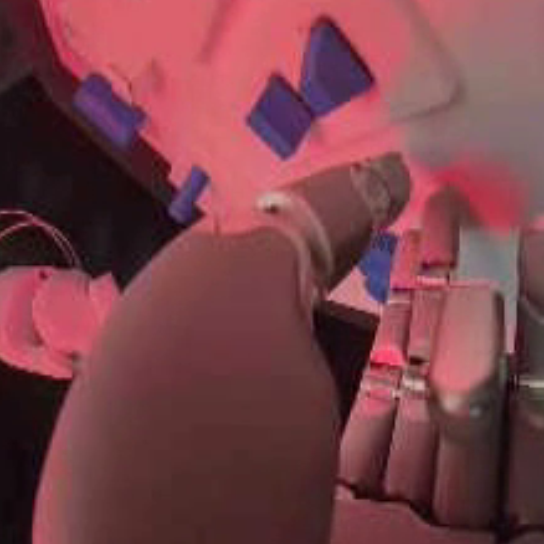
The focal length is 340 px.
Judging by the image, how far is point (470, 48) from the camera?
0.076 m

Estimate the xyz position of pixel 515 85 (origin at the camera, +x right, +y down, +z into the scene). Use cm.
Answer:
(6.7, -4.4, 7.4)

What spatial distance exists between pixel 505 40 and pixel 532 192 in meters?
0.049

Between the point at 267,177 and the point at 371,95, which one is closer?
the point at 371,95

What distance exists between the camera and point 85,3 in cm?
16.9

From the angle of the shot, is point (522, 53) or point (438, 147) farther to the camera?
point (438, 147)

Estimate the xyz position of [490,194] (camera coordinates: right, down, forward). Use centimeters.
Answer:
(8.2, -2.5, 10.9)

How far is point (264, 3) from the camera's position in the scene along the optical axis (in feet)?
0.351

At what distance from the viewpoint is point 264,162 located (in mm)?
206

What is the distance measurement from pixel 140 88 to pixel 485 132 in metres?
0.205

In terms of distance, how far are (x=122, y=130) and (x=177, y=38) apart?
0.156 metres

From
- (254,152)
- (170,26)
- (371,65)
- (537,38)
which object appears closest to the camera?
(537,38)

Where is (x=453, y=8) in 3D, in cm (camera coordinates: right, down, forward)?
(4.5, -5.7, 7.0)

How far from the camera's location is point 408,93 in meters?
0.094

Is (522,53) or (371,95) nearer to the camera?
(522,53)

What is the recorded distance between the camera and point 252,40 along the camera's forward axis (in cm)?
12.6

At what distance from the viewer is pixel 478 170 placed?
0.106 meters

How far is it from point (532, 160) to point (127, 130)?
0.299 meters

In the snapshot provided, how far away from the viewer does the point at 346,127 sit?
125 mm

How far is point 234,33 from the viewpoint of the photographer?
0.431 ft

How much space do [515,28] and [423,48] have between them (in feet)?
0.085

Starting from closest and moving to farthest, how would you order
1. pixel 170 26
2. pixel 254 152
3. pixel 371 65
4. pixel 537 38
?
pixel 537 38
pixel 371 65
pixel 170 26
pixel 254 152
